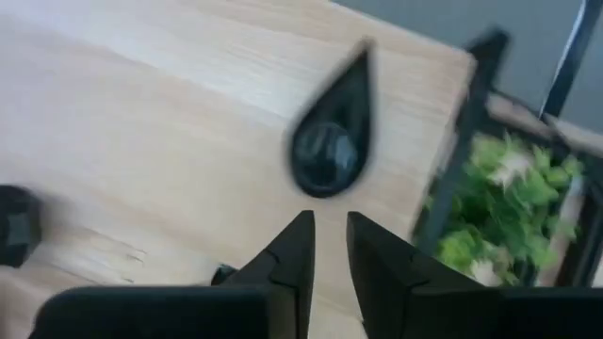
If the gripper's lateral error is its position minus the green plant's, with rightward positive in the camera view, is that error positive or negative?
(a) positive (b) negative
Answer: (b) negative
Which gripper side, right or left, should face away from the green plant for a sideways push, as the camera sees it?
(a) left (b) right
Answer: (a) left
